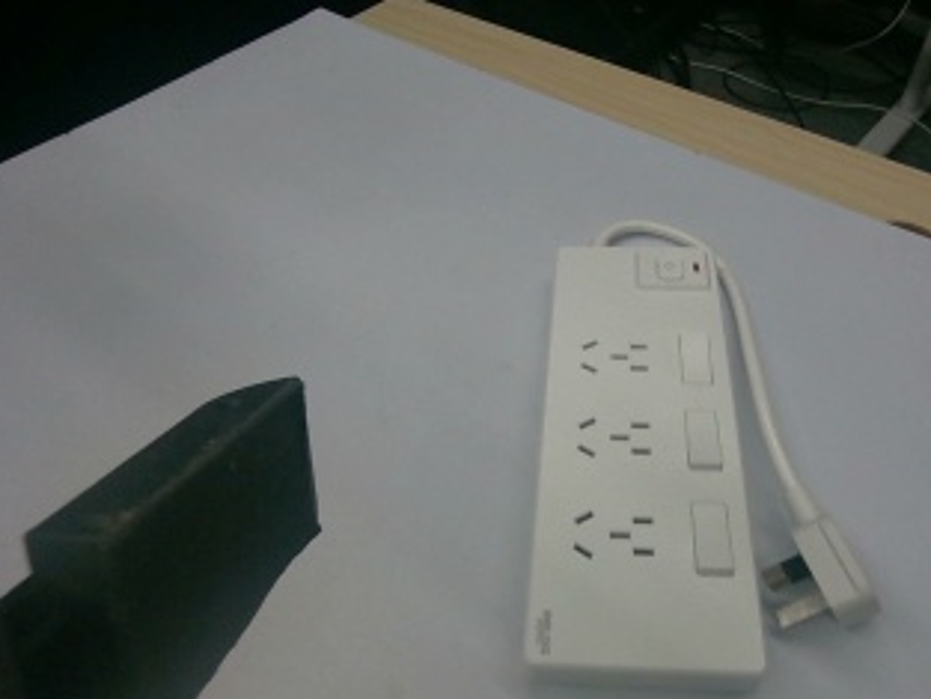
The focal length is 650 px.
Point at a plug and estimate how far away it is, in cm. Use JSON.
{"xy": [840, 593], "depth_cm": 22.7}
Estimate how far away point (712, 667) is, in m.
0.221
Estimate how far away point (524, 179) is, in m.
0.431
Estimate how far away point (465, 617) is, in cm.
25.9
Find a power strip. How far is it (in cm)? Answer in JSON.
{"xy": [646, 608], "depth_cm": 23.5}
